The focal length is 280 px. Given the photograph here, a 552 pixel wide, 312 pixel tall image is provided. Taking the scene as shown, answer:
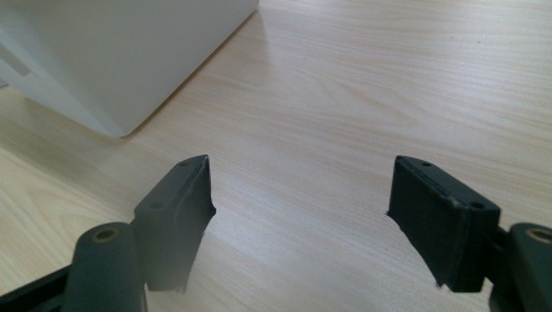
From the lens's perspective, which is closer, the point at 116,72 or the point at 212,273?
the point at 212,273

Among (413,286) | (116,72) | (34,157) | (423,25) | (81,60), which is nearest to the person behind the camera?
(413,286)

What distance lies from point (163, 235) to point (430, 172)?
0.256 ft

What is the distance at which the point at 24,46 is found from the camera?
150 millimetres

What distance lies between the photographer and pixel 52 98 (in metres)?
0.205

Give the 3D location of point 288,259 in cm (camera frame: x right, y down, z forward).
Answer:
(0.7, 5.8, 15.7)

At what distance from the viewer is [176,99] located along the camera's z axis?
24.1 cm

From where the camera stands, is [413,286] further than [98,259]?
Yes

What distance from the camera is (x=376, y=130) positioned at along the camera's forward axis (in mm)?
199

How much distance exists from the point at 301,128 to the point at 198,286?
123 mm

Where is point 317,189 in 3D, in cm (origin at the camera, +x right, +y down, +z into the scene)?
(2.6, 2.1, 18.0)

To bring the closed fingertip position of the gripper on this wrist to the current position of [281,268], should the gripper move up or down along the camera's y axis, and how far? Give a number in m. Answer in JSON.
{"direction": "down", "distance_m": 0.055}

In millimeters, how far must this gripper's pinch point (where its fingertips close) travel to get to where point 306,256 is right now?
67

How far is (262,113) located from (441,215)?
163mm

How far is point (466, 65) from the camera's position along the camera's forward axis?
0.224 m

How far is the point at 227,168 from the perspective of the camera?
0.645ft

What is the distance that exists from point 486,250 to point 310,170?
12.2 cm

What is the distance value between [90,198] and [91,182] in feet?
0.043

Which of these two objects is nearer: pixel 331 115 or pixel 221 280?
pixel 221 280

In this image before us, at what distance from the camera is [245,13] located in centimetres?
28.3

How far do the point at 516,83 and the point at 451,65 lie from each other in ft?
0.149

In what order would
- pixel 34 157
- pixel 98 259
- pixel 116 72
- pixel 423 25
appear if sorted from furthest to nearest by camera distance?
pixel 423 25
pixel 34 157
pixel 116 72
pixel 98 259

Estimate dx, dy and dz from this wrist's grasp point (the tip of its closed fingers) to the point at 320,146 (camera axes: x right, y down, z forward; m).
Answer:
(0.023, -0.013, 0.085)

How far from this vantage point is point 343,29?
270mm

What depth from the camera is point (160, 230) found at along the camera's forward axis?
0.066 metres

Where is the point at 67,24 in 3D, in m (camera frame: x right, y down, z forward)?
(-0.114, -0.072, 0.154)

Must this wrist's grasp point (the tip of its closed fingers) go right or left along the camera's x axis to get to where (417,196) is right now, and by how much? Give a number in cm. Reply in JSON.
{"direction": "right", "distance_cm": 3.5}
